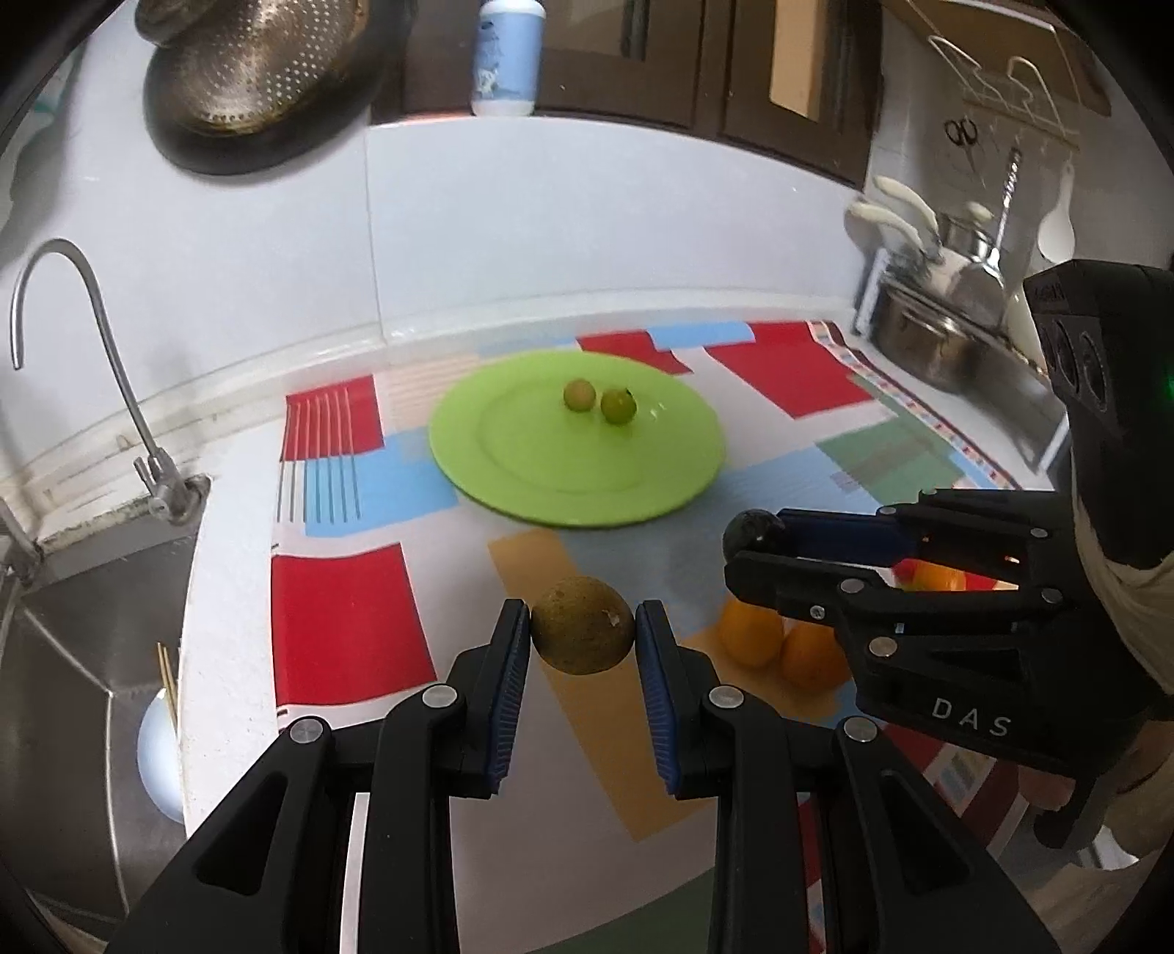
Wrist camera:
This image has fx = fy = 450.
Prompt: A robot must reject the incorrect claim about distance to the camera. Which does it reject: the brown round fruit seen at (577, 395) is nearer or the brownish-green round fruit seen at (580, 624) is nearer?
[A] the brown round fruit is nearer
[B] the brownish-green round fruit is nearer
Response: A

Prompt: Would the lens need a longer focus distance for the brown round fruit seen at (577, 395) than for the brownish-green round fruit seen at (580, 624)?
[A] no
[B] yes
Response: B

